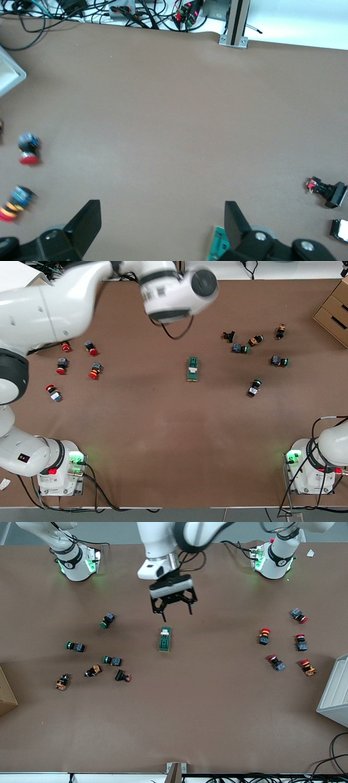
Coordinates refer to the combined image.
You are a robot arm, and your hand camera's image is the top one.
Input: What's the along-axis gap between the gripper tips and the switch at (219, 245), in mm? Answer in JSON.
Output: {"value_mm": 213}
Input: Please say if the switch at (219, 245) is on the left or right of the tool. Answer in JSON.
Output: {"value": "right"}
